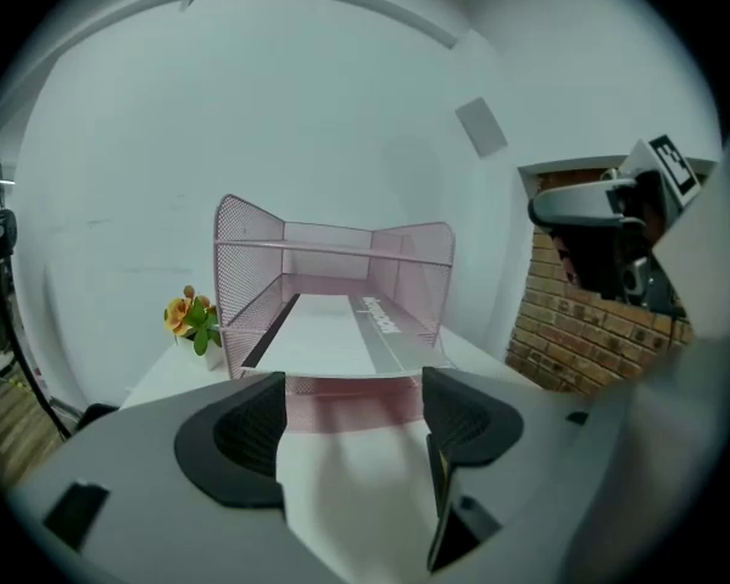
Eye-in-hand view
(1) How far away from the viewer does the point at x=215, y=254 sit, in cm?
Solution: 12.4cm
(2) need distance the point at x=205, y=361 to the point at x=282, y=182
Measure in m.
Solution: 0.448m
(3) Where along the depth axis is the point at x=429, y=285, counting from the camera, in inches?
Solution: 8.5in
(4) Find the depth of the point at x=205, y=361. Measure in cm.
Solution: 24.8cm
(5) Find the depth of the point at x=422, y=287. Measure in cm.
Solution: 23.2cm
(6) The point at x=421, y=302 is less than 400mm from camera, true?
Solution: yep
